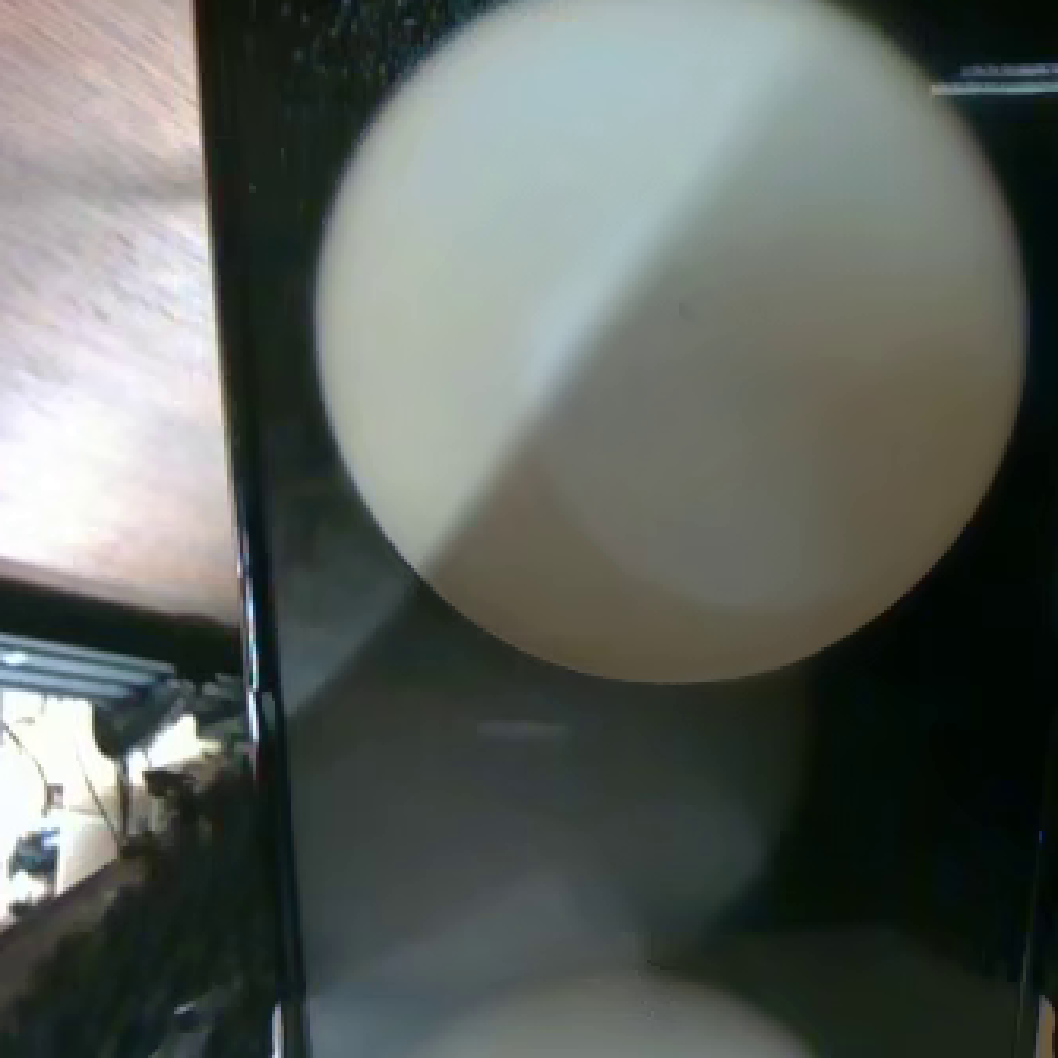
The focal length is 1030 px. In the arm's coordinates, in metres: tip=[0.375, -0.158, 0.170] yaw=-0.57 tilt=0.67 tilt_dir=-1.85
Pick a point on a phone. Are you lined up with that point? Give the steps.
Phone: at (731, 854)
Where the gripper would land if it went straight down: (670, 854)
Error right in the picture ≈ 0.005 m
Error up in the picture ≈ 0.007 m
Picture right, in the arm's axes = (cos(yaw), sin(yaw)) = (cos(-0.57), sin(-0.57)) = (0.842, -0.540)
Picture up, in the arm's axes = (-sin(yaw), cos(yaw)) = (0.540, 0.842)
Move = error right × picture right + error up × picture up = 0.005 × (0.842, -0.540) + 0.007 × (0.540, 0.842) = (0.008, 0.003) m
Goal = tip + move = (0.375, -0.158) + (0.008, 0.003) = (0.383, -0.155) m
Distance to move = √(0.008² + 0.003²) = 0.009 m
Lined up (within 0.02 m)? 0.009 < 0.02, so yes
